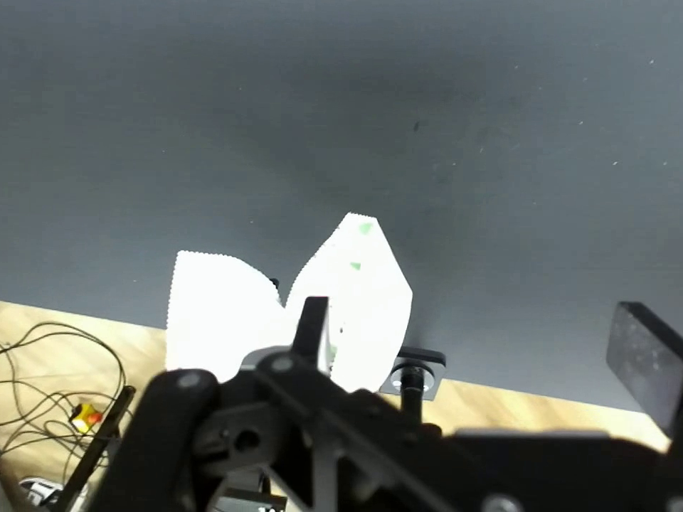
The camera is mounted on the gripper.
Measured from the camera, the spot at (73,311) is 27.2 in away.
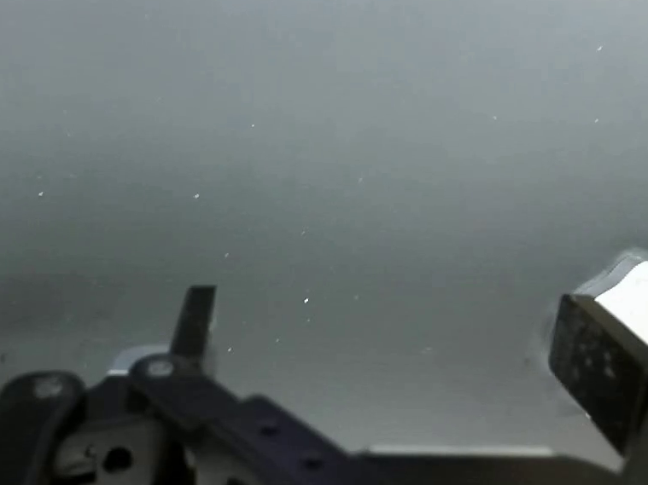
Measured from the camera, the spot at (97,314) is 20.4 in away.
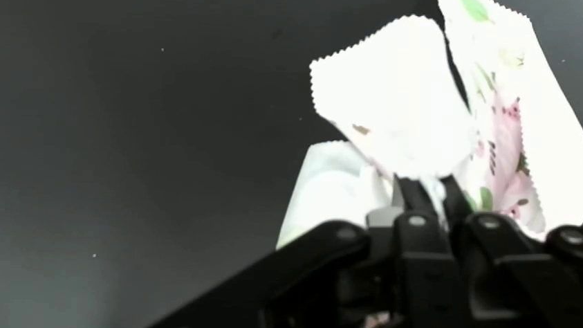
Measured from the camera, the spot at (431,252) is 4.2 in away.
